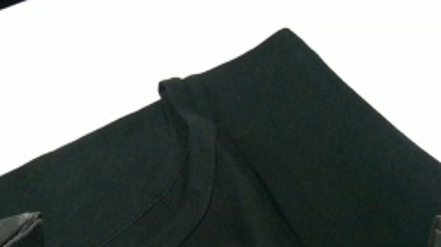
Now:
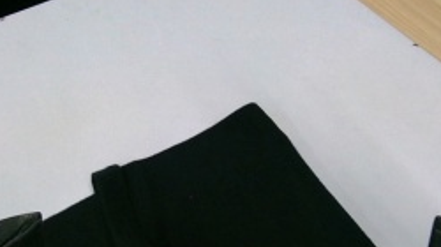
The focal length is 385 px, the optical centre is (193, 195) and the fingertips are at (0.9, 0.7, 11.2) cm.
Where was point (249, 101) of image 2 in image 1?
[282, 26]
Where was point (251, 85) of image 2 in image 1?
[282, 11]
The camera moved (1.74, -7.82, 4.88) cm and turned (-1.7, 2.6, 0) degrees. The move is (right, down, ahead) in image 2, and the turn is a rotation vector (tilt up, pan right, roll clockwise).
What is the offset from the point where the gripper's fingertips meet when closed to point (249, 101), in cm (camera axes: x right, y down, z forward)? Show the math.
Match in image 1: (282, 26)
Lens distortion: small
With the camera's turn undone = (282, 26) rotated by (1.7, -2.6, 0) degrees = (265, 14)
Disparity in y = 14 - 101 = -87 px
Pixels from centre = 14 - 195 = -181 px
Depth = (focal length × move down - pixels from centre × move ahead) / disparity = (385 × (-7.82) - (-181) × 4.88) / (-87) = (-3010.7 - (-883.28)) / (-87) = -2127.42 / (-87) = 24.5 cm
Right of the camera = (x - centre x) × depth / focal length = (249 - 193) × 24.5 / 385 = 3.6 cm
Down from the camera = (y - centre y) × depth / focal length = (101 - 195) × 24.5 / 385 = -6.0 cm
From the fingertips = (right, down, depth) - fingertips = (3.6, -6.0, 24.5) - (0.9, 0.7, 11.2) = (2.7, -6.7, 13.3) cm
Between the fingers? no
